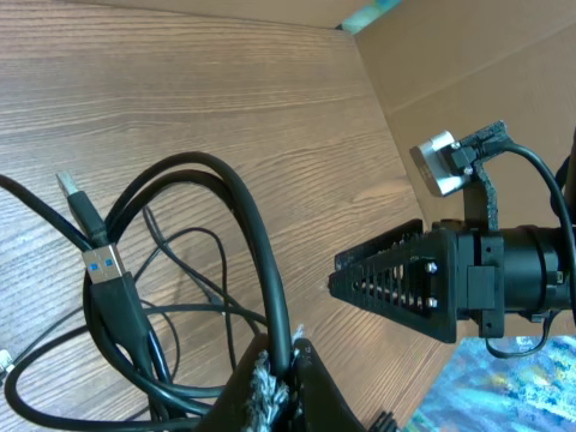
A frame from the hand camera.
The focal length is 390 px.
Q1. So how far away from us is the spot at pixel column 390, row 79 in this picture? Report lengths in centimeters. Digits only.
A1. 93.1

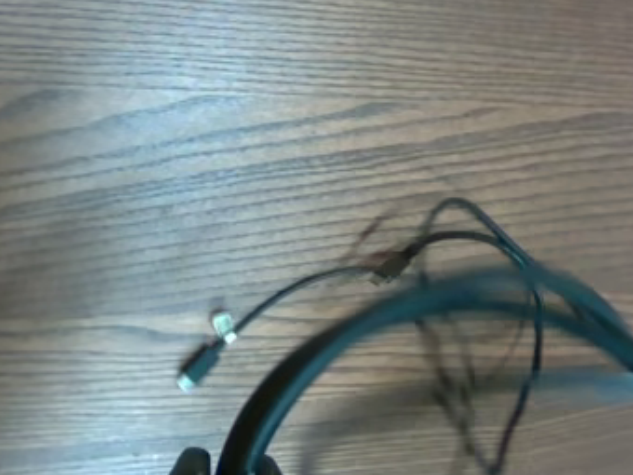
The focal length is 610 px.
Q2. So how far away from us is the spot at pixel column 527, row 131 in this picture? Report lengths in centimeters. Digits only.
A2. 40.3

